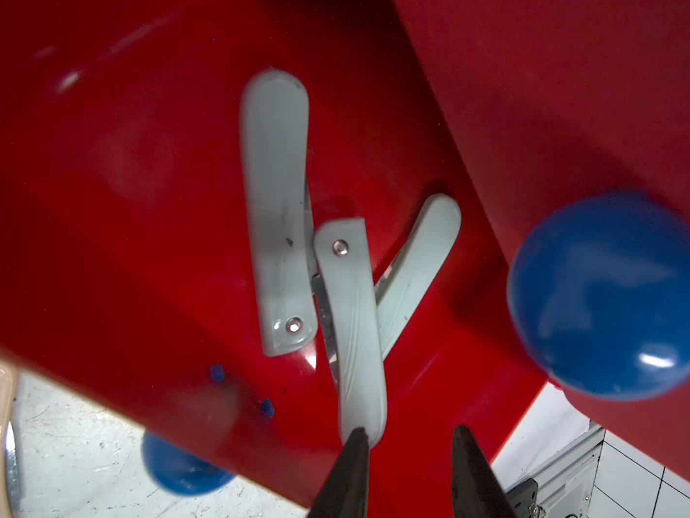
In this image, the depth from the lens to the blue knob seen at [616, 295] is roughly 1.6in.
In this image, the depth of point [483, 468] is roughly 2.8in.
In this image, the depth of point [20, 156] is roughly 4.4in.
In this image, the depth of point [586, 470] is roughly 19.2in.
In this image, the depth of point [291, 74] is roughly 4.8in.
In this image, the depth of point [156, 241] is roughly 5.2in.
